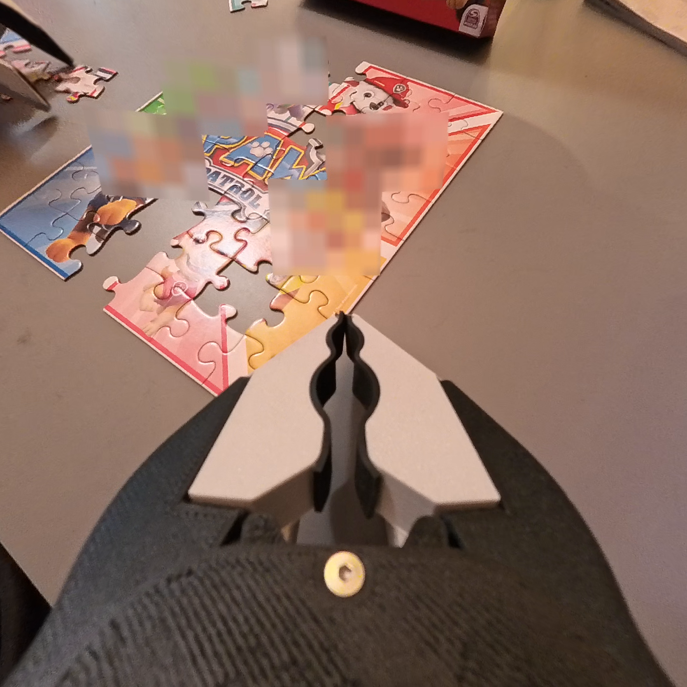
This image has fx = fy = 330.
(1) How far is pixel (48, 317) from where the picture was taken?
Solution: 18.8 cm from the camera.
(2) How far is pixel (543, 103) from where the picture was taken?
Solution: 23.3 cm from the camera.
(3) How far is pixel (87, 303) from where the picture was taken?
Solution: 19.1 cm from the camera.
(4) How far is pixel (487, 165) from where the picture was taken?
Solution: 21.4 cm from the camera.
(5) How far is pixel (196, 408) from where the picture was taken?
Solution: 16.3 cm from the camera.
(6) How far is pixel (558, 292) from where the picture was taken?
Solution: 17.6 cm from the camera.
